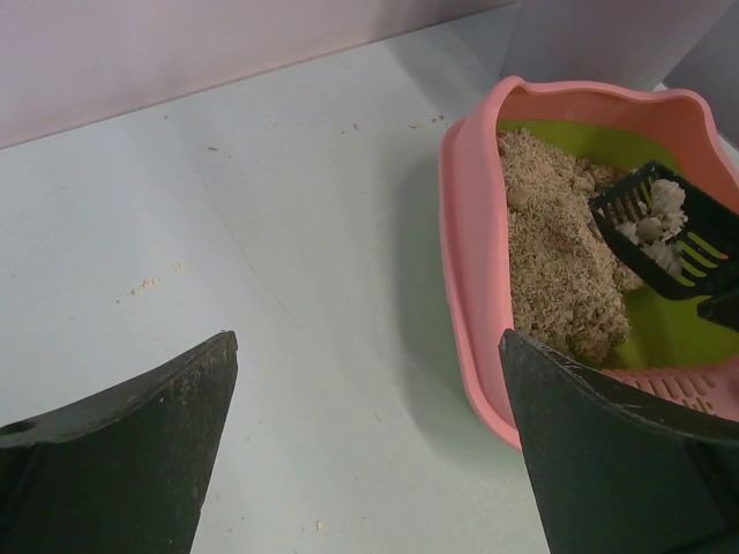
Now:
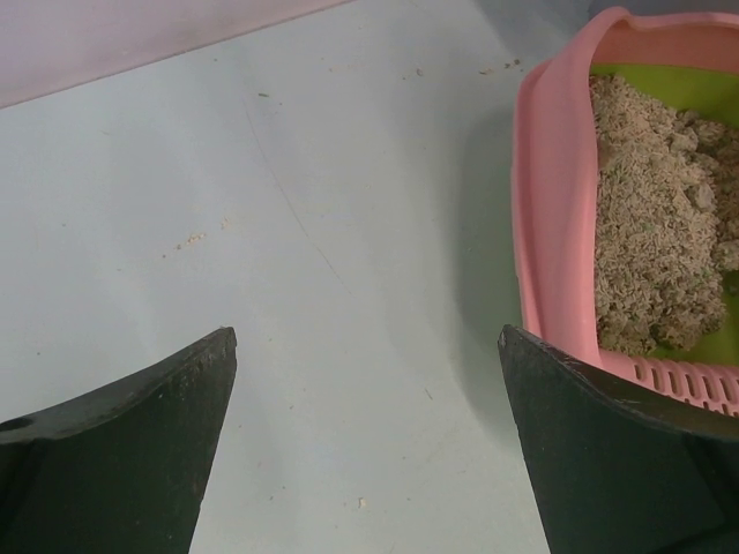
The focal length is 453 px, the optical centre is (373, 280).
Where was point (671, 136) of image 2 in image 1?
[573, 179]
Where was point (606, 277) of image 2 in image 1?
[528, 301]
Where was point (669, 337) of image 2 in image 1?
[583, 350]
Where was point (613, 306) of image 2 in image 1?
[535, 326]
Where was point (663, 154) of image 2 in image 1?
[567, 193]
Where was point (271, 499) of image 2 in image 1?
[231, 531]
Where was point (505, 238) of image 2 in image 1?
[439, 271]
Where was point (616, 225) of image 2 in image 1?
[532, 255]
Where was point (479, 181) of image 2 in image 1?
[414, 222]
